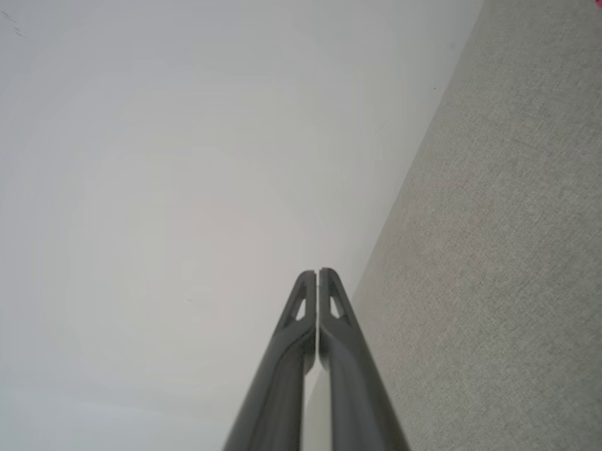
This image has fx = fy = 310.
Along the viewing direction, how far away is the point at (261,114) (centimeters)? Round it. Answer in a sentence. The camera's distance to the point at (261,114) comes out to 56 centimeters.
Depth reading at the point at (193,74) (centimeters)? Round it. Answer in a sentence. The estimated depth of the point at (193,74) from the camera is 53 centimeters.
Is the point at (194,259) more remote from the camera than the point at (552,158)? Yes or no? Yes.
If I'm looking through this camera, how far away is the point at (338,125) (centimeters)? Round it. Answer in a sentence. The point at (338,125) has a depth from the camera of 57 centimeters.
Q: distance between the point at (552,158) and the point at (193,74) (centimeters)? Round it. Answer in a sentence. Going straight from the point at (552,158) to the point at (193,74) covers 52 centimeters.
